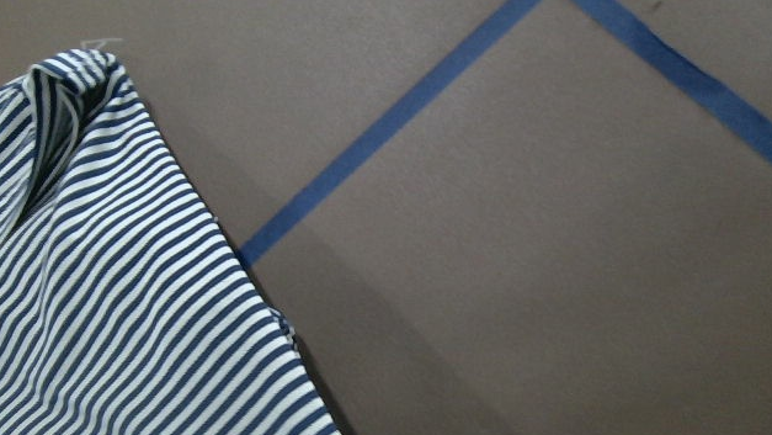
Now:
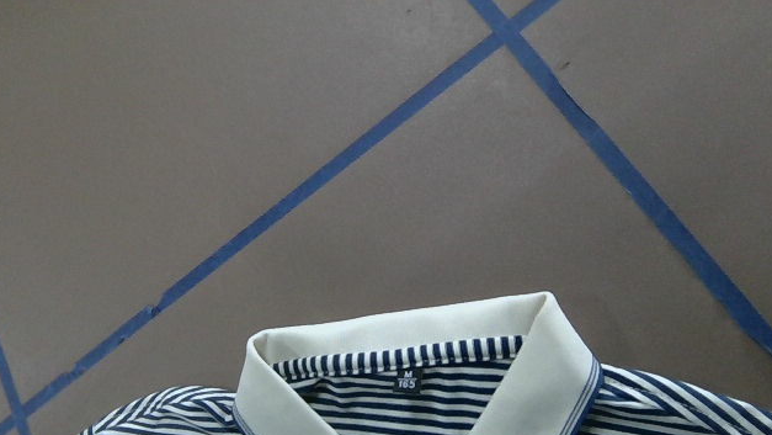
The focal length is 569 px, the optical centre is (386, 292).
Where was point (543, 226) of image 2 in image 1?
[657, 244]
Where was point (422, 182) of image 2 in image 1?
[455, 197]
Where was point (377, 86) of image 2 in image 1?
[369, 68]
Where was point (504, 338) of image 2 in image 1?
moved
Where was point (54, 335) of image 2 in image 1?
out of view
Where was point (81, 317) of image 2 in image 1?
out of view
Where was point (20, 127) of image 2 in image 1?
out of view
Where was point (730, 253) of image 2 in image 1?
out of view
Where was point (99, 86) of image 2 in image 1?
out of view
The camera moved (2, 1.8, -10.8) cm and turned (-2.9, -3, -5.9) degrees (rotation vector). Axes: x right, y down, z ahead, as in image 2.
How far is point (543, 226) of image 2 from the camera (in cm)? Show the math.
Match in image 1: (657, 244)
Lens distortion: small
With the camera's turn undone = (657, 244) rotated by (2.9, 3, 5.9) degrees = (701, 244)
Parallax in x = 701 - 543 = 158 px
Pixels from centre = 701 - 386 = 315 px
Depth = (focal length * move right - pixels from centre * move ahead) / parallax = (569 * 2 - 315 * (-10.8)) / 158 = (1138 - (-3402)) / 158 = 4540 / 158 = 28.7 cm
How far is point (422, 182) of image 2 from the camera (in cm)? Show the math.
Match in image 1: (455, 197)
Lens distortion: small
With the camera's turn undone = (455, 197) rotated by (2.9, 3, 5.9) degrees = (497, 176)
Parallax in x = 497 - 422 = 75 px
Pixels from centre = 497 - 386 = 111 px
Depth = (focal length * move right - pixels from centre * move ahead) / parallax = (569 * 2 - 111 * (-10.8)) / 75 = (1138 - (-1198.8)) / 75 = 2336.8 / 75 = 31.2 cm
